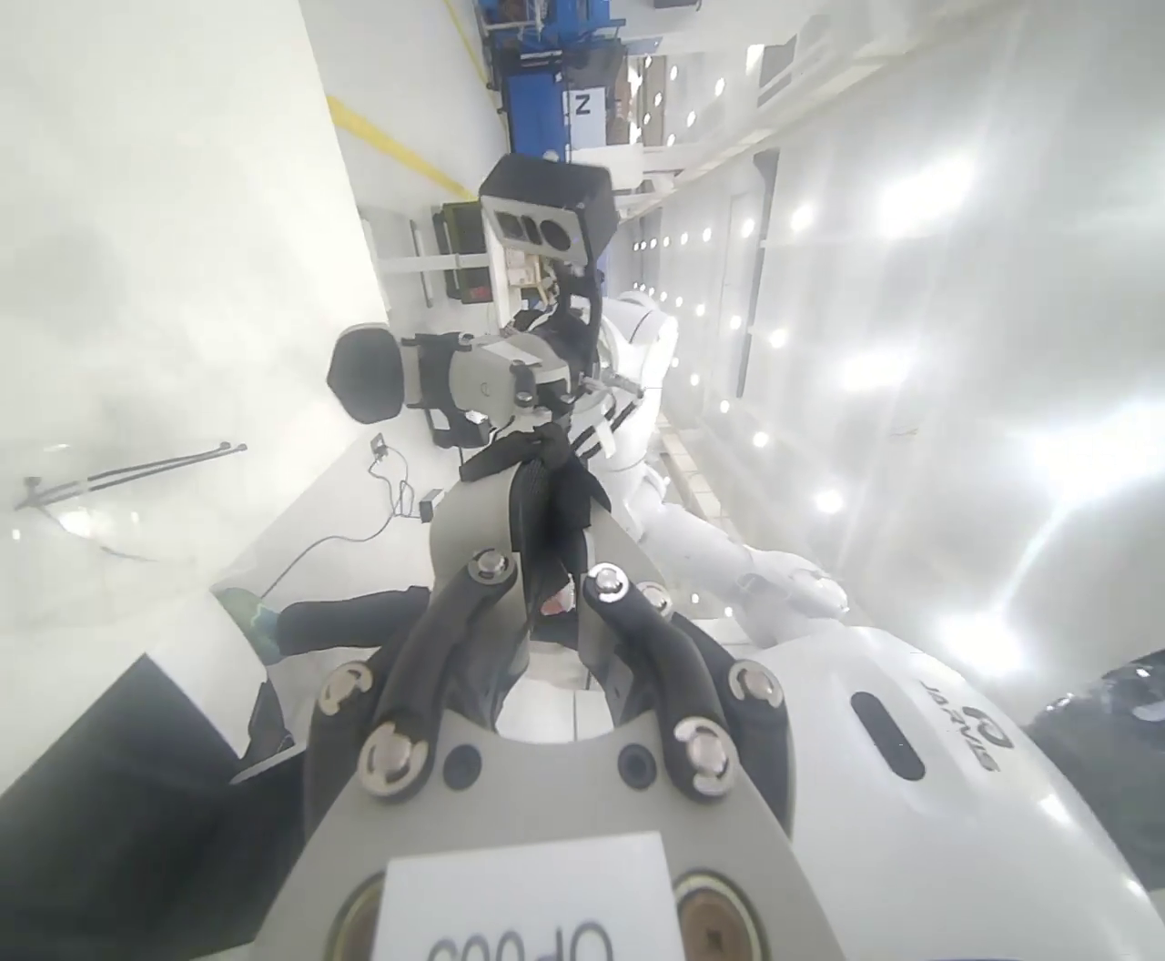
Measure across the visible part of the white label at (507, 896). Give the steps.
True span ≈ 3.2 cm
Opposite edges: (380, 896), (673, 896)
Apparent span = 673 - 380 = 293 px
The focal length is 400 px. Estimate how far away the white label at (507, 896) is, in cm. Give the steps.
Distance = focal length * true span / apparent span = 400 * 3.2 / 293 = 4.4 cm
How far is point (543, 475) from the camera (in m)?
0.13
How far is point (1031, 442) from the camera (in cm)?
344.8
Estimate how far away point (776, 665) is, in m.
0.42
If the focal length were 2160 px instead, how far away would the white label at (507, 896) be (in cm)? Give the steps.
Distance = focal length * true span / apparent span = 2160 * 3.2 / 293 = 23.6 cm
